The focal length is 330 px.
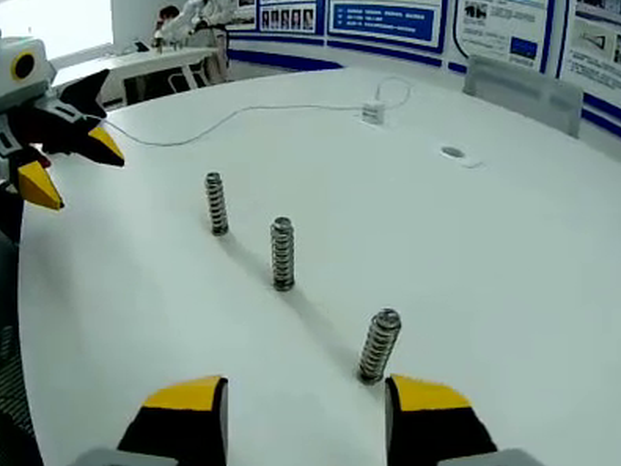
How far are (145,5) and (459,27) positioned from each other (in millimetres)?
3941

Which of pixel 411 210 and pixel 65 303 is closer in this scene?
pixel 65 303

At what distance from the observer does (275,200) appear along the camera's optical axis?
349 mm

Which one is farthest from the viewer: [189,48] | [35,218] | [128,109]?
[189,48]

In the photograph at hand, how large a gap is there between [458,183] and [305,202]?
0.680 ft

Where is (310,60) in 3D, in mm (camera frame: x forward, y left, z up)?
(2991, -3, 1712)

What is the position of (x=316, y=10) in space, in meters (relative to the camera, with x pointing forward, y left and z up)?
(2.619, -0.064, 2.091)

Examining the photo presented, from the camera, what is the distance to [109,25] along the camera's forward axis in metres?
3.120

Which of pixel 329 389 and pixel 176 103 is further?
pixel 176 103

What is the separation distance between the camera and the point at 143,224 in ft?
1.006

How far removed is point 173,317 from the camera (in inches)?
8.58

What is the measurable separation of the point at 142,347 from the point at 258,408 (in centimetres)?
9.0

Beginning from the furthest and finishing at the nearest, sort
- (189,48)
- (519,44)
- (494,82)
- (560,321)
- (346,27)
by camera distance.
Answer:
(346,27) > (189,48) > (519,44) > (494,82) > (560,321)

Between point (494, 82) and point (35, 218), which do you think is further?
point (494, 82)

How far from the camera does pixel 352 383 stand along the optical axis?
0.185 meters

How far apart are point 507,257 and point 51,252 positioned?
454mm

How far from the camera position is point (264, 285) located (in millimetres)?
249

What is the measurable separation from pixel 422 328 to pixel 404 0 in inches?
100.74

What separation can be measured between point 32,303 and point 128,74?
209.7cm

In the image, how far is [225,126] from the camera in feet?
1.794

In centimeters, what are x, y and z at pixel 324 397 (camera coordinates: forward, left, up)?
(17.6, -0.8, -9.6)

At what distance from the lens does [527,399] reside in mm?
165

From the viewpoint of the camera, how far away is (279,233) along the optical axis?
0.217 m
